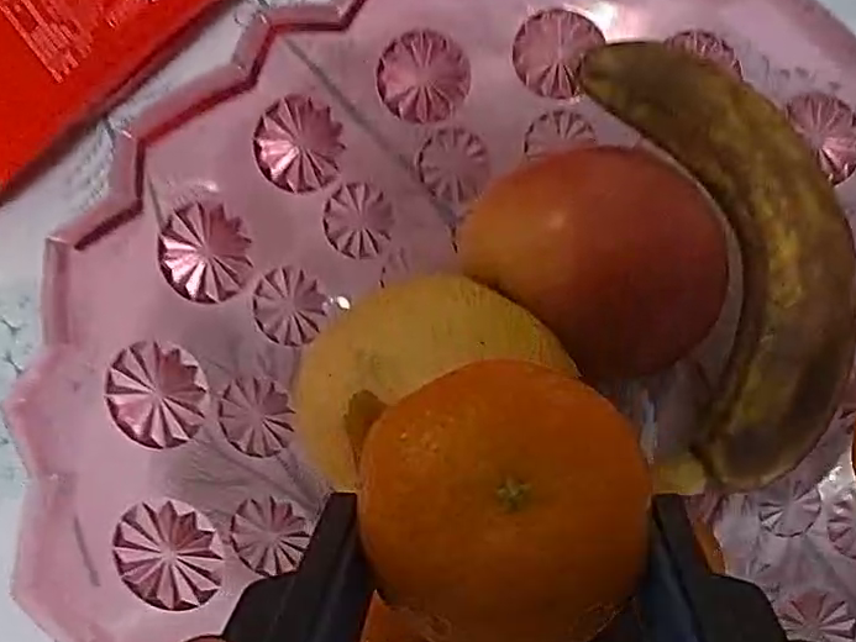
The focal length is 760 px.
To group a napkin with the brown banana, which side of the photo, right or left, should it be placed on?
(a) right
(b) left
(a) right
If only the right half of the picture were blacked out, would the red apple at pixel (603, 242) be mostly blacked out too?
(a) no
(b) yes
(b) yes
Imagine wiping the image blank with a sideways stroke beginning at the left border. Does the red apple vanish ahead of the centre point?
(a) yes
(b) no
(b) no
